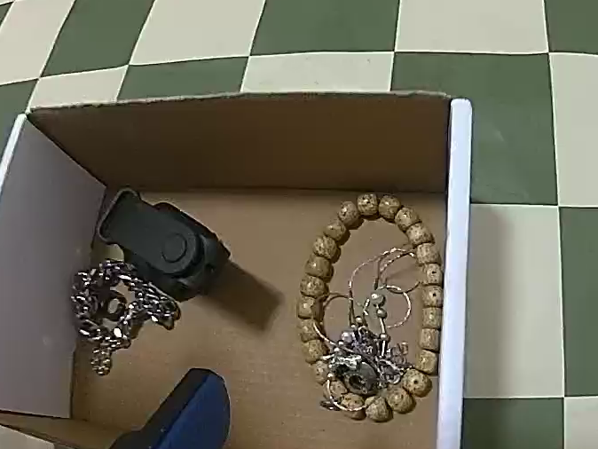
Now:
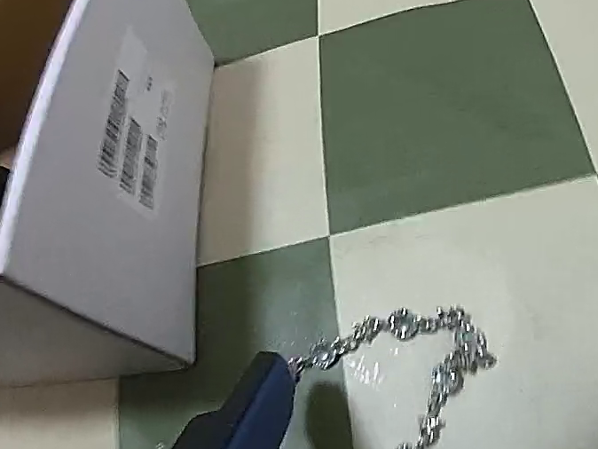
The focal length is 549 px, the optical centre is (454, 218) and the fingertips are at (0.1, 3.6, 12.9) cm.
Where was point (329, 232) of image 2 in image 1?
[564, 394]
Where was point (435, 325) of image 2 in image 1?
out of view
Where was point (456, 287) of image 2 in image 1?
out of view
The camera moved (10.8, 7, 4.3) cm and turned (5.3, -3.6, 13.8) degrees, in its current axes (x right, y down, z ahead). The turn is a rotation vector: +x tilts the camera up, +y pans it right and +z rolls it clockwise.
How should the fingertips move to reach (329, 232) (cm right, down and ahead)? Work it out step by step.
Same point in image 1: (564, 394)
Lens distortion: small
With the camera's turn undone = (564, 394) rotated by (-5.3, 3.6, -13.8) degrees = (652, 417)
Shift in x = 652 - 329 = 323 px
Pixels from centre = 652 - 454 = 198 px
Depth = (focal length × move right - pixels from centre × move ahead) / shift = (549 × 10.8 - 198 × 4.3) / 323 = (5929.2 - 851.4) / 323 = 5077.8 / 323 = 15.7 cm
Right of the camera = (x - centre x) × depth / focal length = (329 - 454) × 15.7 / 549 = -3.6 cm
Down from the camera = (y - centre y) × depth / focal length = (232 - 218) × 15.7 / 549 = 0.4 cm
Offset = (right, down, depth) - fingertips = (-3.6, 0.4, 15.7) - (0.1, 3.6, 12.9) = (-3.7, -3.2, 2.8) cm
Between the fingers? no
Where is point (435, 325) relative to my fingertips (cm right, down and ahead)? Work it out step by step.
Same point in image 1: out of view, so can't triangulate
Estimated depth ≈ 13.5 cm
Right of the camera = (x - centre x) × depth / focal length = (435 - 454) × 13.5 / 549 = -0.5 cm
Down from the camera = (y - centre y) × depth / focal length = (325 - 218) × 13.5 / 549 = 2.6 cm
Offset = (right, down, depth) - fingertips = (-0.5, 2.6, 13.5) - (0.1, 3.6, 12.9) = (-0.6, -1.0, 0.6) cm
Between the fingers? maybe
